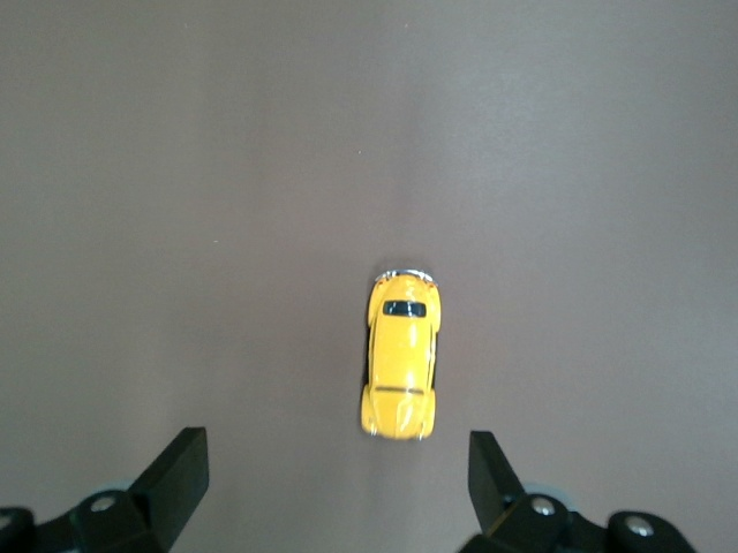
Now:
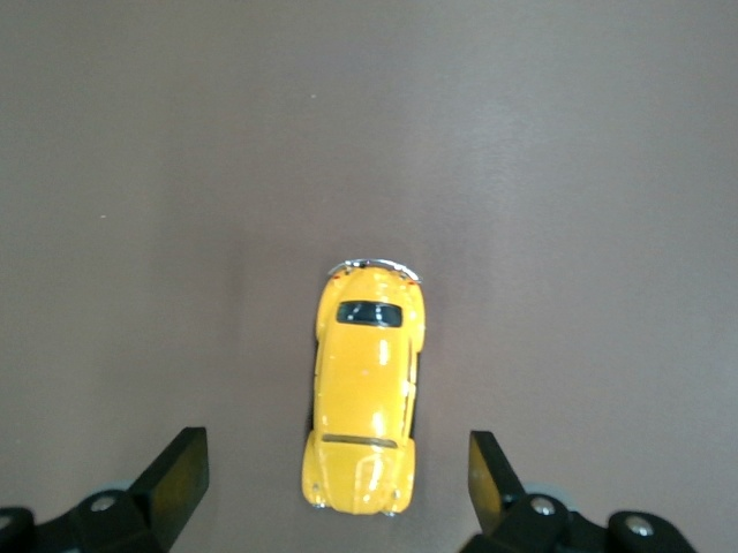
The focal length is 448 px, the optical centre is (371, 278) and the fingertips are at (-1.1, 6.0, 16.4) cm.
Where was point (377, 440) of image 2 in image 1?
[410, 389]
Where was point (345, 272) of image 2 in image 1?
[386, 279]
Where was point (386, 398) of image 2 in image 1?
[416, 364]
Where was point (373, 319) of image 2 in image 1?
[406, 312]
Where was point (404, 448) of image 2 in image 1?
[428, 395]
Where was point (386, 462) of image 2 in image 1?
[416, 404]
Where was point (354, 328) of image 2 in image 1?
[394, 319]
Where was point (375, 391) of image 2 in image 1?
[408, 359]
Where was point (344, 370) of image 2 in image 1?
[388, 346]
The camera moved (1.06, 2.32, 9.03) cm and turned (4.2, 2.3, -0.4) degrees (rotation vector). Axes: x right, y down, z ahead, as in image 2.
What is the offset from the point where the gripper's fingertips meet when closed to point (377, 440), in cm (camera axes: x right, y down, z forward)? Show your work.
Match in image 1: (410, 389)
Lens distortion: small
Without the rotation = (410, 389) rotated by (-4.2, -2.3, 0.4) degrees = (392, 424)
Parallax in y = 424 - 440 = -16 px
Pixels from centre = 424 - 278 = 146 px
Depth = (focal length × move down - pixels from centre × move ahead) / parallax = (448 × 2.32 - 146 × 9.03) / (-16) = (1039.36 - 1318.38) / (-16) = -279.02 / (-16) = 17.4 cm
Right of the camera = (x - centre x) × depth / focal length = (377 - 371) × 17.4 / 448 = 0.2 cm
Down from the camera = (y - centre y) × depth / focal length = (440 - 278) × 17.4 / 448 = 6.3 cm
Offset = (right, down, depth) - fingertips = (0.2, 6.3, 17.4) - (-1.1, 6.0, 16.4) = (1.3, 0.3, 1.0) cm
Between the fingers? maybe
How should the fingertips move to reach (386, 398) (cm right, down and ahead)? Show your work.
Match in image 1: (416, 364)
Lens distortion: small, but the parallax is too slight for a reliable depth
Estimated depth ≈ 17.3 cm
Right of the camera = (x - centre x) × depth / focal length = (386 - 371) × 17.3 / 448 = 0.6 cm
Down from the camera = (y - centre y) × depth / focal length = (398 - 278) × 17.3 / 448 = 4.6 cm
Offset = (right, down, depth) - fingertips = (0.6, 4.6, 17.3) - (-1.1, 6.0, 16.4) = (1.7, -1.4, 0.9) cm
Between the fingers? maybe
